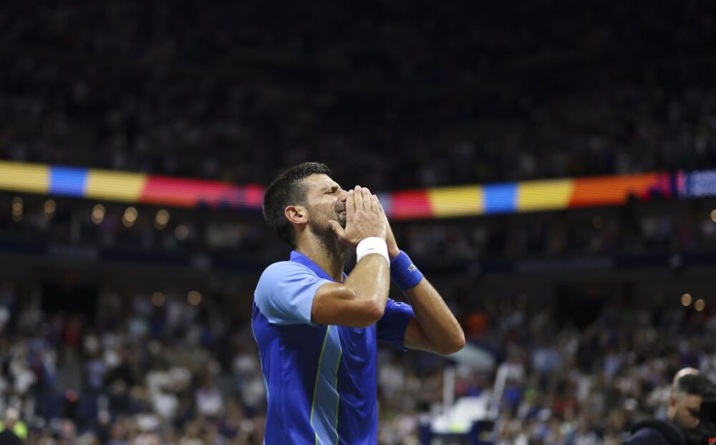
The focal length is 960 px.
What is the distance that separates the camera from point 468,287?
3203 cm

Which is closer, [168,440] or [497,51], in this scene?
[168,440]

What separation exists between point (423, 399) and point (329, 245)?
65.2ft

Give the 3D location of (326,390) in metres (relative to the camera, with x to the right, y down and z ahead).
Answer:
(-0.12, 0.64, 3.66)

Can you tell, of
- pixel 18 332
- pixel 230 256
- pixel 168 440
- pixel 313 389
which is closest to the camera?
pixel 313 389

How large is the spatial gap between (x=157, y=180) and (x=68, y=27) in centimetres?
750

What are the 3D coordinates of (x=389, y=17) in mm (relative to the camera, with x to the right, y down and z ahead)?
(1340, -8612, 40250)

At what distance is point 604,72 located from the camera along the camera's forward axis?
113 ft

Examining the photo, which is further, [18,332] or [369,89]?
[369,89]

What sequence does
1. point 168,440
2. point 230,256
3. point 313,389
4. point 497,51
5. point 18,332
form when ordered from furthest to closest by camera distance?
1. point 497,51
2. point 230,256
3. point 18,332
4. point 168,440
5. point 313,389

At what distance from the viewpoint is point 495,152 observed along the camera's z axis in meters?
33.1

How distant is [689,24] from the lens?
107 ft

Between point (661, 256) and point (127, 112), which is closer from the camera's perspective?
point (661, 256)

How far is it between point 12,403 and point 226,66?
19.9 m

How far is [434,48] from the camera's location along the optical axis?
38.9 metres

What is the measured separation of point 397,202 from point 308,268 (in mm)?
29763

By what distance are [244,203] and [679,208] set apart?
13790 millimetres

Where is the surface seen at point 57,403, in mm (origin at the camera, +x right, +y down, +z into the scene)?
(-6939, 4168, 22109)

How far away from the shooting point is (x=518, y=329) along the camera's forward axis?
27.4 metres

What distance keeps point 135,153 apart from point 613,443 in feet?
67.7

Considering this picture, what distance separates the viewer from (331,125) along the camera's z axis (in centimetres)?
3734

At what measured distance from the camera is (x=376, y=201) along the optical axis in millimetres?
3820

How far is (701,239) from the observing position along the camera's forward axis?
2631 centimetres
